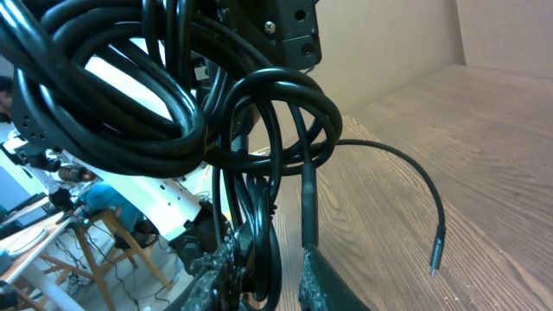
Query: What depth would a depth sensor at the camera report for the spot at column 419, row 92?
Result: Approx. 84.5cm
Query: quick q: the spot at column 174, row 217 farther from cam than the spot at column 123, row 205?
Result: No
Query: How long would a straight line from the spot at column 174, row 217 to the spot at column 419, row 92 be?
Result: Approx. 78.3cm
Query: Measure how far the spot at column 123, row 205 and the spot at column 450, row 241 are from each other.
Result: Approx. 187.1cm
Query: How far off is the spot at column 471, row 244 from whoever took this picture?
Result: Approx. 37.4cm
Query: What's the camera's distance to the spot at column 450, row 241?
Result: Approx. 39.2cm
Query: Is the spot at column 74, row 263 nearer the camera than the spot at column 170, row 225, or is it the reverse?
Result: The spot at column 170, row 225
